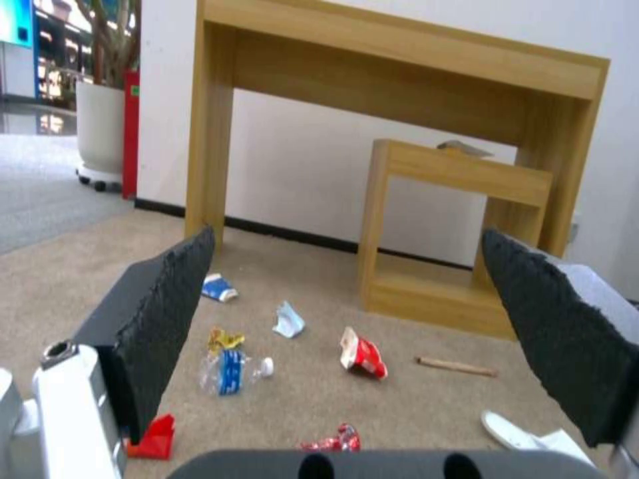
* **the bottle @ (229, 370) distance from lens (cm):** 70.8
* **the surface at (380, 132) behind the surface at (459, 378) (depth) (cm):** 82.8
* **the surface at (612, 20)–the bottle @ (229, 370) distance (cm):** 216.5
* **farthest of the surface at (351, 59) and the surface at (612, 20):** surface at (612, 20)
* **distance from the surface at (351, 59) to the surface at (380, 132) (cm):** 43.0
